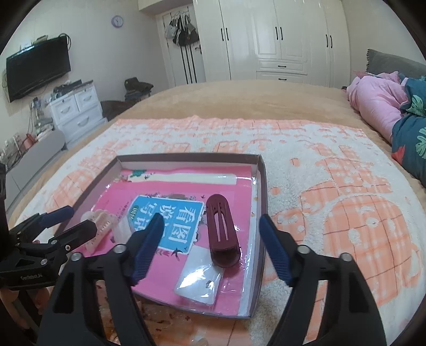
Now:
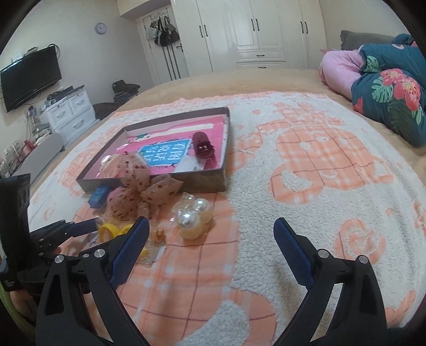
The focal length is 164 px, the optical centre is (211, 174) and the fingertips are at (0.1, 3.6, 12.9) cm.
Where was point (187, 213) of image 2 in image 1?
out of view
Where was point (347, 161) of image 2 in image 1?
[390, 260]
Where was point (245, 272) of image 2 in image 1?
out of view
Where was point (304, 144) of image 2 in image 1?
[354, 233]
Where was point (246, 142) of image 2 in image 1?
[284, 227]
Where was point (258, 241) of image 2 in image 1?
out of view
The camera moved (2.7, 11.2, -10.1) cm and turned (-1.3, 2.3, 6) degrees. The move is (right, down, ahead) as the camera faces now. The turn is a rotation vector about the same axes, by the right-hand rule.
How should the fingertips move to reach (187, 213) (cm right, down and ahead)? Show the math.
In image 1: out of view, so can't triangulate
Depth ≈ 16.1 cm
Right of the camera = (x - centre x) * depth / focal length = (187 - 211) * 16.1 / 164 = -2.4 cm
Down from the camera = (y - centre y) * depth / focal length = (213 - 174) * 16.1 / 164 = 3.8 cm
Offset = (right, down, depth) - fingertips = (-2.4, 3.8, 16.1) - (0.1, 3.6, 12.9) = (-2.5, 0.2, 3.2) cm
Would closing now pinch that exact spot? no
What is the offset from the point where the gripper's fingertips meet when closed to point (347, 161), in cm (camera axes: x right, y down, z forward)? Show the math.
In image 1: (390, 260)
Lens distortion: too large to triangulate
Depth ≈ 20.0 cm
Right of the camera ≈ 22.4 cm
Down from the camera ≈ -2.3 cm
Offset = (right, down, depth) - fingertips = (22.4, -2.3, 20.0) - (0.1, 3.6, 12.9) = (22.3, -5.9, 7.1) cm
Would closing now pinch that exact spot? no
